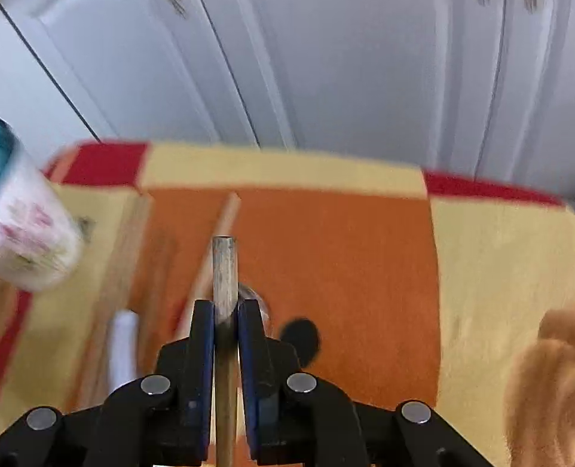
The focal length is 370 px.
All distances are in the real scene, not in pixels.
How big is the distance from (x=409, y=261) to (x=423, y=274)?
14 mm

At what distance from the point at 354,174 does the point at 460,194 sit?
8.7cm

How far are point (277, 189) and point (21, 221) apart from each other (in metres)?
0.207

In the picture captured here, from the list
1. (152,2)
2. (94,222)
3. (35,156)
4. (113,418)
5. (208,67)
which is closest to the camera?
(113,418)

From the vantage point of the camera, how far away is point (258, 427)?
6.6 centimetres

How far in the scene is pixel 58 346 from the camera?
25.2cm

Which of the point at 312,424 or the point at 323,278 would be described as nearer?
the point at 312,424

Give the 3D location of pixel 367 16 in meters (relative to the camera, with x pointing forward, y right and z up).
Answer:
(0.442, 0.125, 0.296)

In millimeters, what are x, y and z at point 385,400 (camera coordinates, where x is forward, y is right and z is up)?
(199, 61, -98)

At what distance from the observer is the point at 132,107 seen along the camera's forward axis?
2.373 ft

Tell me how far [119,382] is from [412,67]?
542 millimetres

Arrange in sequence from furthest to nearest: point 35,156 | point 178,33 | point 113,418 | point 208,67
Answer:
point 35,156, point 208,67, point 178,33, point 113,418

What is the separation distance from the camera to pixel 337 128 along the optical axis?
25.61 inches

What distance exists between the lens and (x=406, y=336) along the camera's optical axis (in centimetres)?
21.7

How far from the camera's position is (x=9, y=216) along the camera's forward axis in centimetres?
21.6

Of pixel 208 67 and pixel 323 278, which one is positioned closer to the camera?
pixel 323 278

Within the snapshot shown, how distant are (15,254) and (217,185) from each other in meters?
0.181

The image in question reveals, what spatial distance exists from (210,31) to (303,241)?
17.04 inches

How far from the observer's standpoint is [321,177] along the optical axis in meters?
0.295

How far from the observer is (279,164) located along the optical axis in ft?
1.019

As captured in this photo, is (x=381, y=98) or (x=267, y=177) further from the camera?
(x=381, y=98)

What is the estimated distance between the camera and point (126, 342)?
231 mm

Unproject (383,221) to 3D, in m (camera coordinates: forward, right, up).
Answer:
(0.263, 0.070, 0.008)
